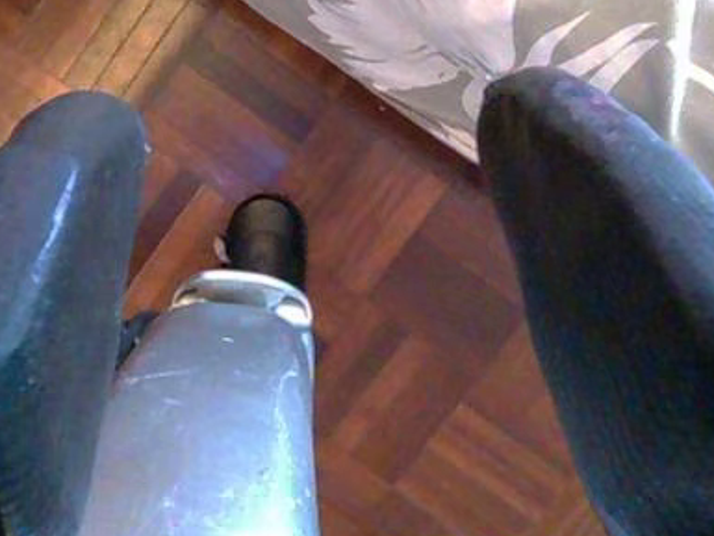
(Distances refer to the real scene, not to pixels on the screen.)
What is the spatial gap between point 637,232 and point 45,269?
51mm

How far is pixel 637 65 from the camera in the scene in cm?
26.2

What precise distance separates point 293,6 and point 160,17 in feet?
0.94

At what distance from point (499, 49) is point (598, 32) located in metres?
0.04

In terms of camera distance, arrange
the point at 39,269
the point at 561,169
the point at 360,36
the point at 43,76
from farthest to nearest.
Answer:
the point at 43,76 > the point at 360,36 > the point at 561,169 > the point at 39,269

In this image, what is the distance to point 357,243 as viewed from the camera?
0.67 metres

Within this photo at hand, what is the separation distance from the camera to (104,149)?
77mm

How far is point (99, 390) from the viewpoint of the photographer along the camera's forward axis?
0.08 metres

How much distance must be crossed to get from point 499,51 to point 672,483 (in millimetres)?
249

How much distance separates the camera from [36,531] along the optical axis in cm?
6.5

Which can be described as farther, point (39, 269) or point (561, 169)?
point (561, 169)

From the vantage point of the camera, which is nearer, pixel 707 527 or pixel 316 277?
pixel 707 527

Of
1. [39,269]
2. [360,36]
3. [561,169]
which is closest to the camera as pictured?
[39,269]

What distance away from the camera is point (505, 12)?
0.878 ft

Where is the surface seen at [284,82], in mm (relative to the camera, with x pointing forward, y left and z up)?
(636, 65, 162)

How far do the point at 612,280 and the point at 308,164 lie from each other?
1.950ft

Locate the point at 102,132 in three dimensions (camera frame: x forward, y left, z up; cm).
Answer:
(7.9, 2.8, 1.5)

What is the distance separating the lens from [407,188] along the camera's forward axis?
663 millimetres

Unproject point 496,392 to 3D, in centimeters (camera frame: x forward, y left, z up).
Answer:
(70.6, -12.6, -11.3)

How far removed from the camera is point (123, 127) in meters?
0.09

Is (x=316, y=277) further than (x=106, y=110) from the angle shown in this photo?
Yes

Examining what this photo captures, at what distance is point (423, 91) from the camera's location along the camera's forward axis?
400 mm

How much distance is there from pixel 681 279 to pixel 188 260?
2.067 feet
